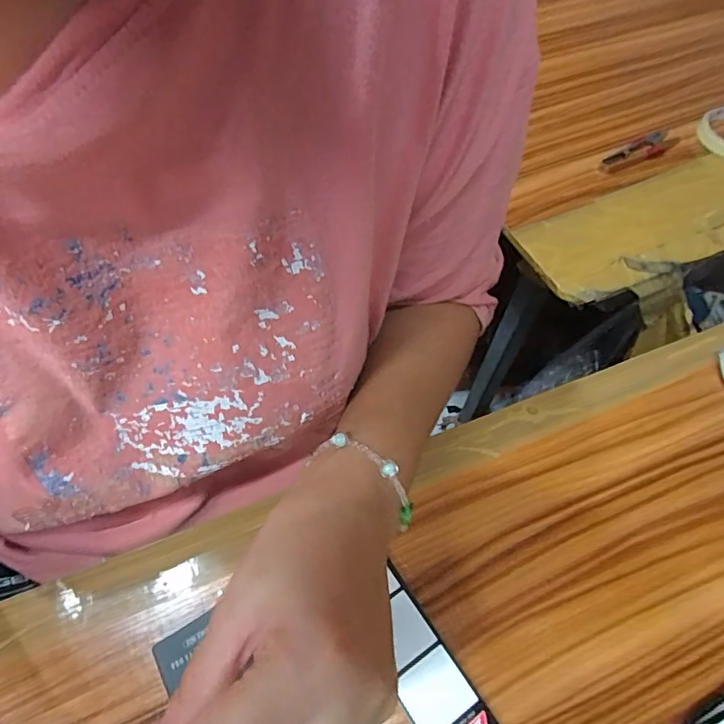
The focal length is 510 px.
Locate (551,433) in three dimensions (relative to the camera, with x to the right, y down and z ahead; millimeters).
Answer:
(130, 50, 367)

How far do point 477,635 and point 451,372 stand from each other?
0.491 feet

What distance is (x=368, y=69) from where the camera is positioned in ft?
0.568

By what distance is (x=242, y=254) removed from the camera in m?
0.193

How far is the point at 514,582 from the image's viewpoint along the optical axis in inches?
12.14

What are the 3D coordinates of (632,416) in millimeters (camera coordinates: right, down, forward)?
(192, 39, 381)

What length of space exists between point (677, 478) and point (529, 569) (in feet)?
0.402

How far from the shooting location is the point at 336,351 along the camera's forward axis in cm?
24.2

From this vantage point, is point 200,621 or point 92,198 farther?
point 200,621

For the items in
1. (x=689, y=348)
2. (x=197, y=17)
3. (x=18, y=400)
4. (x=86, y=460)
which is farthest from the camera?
(x=689, y=348)

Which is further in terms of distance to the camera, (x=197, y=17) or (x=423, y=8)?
(x=423, y=8)

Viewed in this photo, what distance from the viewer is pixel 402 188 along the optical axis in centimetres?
21.8

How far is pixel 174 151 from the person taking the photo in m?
0.161

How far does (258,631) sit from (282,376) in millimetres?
106

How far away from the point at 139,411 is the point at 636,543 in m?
0.299

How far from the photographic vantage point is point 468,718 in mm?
265

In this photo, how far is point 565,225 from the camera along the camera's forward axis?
19.25 inches

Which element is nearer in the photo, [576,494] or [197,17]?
[197,17]

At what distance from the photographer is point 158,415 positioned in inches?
9.21

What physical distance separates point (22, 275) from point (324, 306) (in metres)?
0.113

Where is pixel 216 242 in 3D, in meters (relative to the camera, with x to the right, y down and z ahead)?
(-0.055, -0.045, 0.191)

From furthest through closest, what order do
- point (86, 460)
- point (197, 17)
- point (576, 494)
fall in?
point (576, 494), point (86, 460), point (197, 17)
